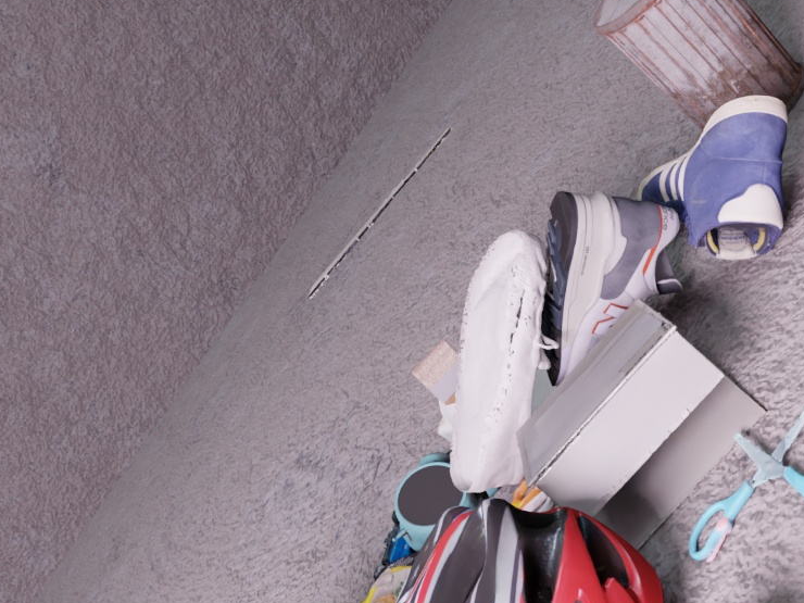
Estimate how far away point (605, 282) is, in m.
0.89
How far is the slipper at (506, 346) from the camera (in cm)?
92.2
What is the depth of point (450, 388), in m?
1.05
